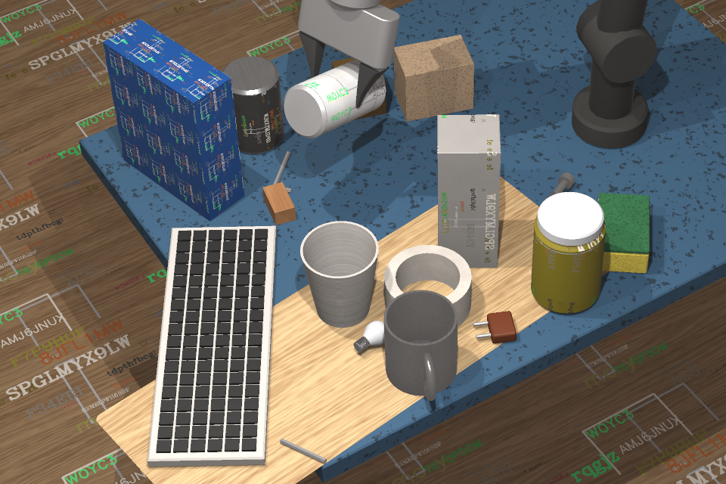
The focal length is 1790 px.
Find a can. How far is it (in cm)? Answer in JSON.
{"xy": [256, 103], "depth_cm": 226.0}
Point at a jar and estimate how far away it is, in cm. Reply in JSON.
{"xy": [568, 252], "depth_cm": 203.7}
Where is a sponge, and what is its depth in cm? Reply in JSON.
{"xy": [625, 232], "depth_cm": 215.3}
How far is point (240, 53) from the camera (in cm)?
343.9
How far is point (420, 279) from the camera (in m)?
2.163
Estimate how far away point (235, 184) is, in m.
2.245
